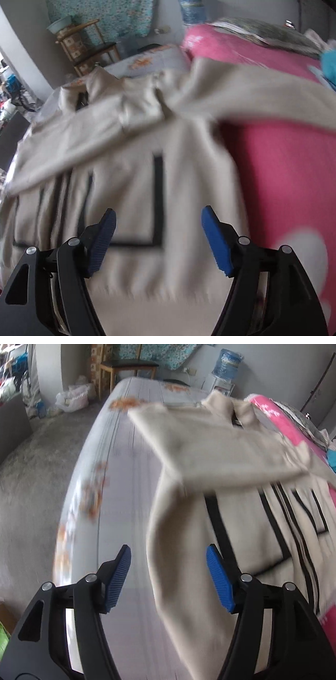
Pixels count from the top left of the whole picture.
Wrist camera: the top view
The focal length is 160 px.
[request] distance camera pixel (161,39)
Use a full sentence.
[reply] Pixel (161,39) appears at a camera distance of 135.5 cm.
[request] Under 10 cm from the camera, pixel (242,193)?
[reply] no
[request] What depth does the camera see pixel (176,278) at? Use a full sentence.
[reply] In camera coordinates, pixel (176,278) has a depth of 12.9 cm.
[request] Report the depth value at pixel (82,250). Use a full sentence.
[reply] Pixel (82,250) sits 6.6 cm from the camera.
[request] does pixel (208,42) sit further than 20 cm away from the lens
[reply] yes
